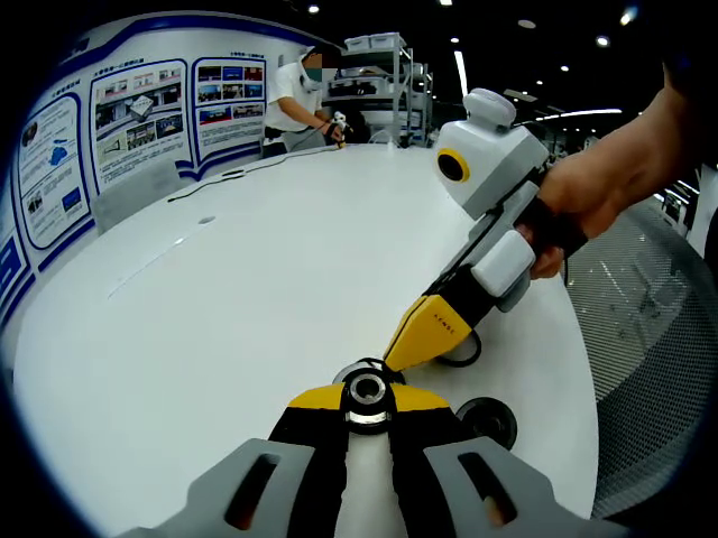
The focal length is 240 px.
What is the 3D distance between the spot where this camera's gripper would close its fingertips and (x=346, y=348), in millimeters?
57

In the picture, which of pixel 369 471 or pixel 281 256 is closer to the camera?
pixel 369 471

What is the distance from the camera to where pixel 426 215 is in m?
0.378

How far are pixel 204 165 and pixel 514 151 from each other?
248.9 cm

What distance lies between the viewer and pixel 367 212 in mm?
384

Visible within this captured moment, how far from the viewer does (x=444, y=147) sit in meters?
0.138

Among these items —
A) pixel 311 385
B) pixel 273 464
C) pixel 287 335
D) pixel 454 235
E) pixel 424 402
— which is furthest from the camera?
pixel 454 235

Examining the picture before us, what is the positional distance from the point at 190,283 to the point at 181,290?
0.052ft

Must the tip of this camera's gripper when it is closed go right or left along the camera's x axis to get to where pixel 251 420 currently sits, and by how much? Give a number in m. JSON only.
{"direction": "left", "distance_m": 0.074}

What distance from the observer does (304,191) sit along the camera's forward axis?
504mm

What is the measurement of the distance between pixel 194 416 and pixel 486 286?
0.198 meters

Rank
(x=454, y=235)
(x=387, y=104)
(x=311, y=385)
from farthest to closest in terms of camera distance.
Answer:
(x=387, y=104) > (x=454, y=235) > (x=311, y=385)

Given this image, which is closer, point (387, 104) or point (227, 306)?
point (227, 306)

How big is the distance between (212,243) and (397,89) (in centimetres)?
237.0

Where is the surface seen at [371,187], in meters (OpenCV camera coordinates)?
(0.019, -0.201, 0.518)

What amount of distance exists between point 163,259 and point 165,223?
9.06 inches

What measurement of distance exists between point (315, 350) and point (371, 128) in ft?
8.879

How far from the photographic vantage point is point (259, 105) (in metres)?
1.966

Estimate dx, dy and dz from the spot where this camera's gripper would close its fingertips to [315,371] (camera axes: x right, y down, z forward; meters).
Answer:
(-0.037, 0.008, 0.037)

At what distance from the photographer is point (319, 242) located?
0.301 m

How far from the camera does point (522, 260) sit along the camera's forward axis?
0.316 ft

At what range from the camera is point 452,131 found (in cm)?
12.6

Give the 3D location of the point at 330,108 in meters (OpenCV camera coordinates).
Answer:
(-0.388, -1.947, 2.247)

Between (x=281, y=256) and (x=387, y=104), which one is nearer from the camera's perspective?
(x=281, y=256)

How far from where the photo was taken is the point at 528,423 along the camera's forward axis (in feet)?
0.353

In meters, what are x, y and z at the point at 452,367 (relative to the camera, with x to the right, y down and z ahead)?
(0.064, 0.066, 0.154)

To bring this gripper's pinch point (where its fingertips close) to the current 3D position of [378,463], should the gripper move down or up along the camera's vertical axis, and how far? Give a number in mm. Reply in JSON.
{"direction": "down", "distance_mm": 46}
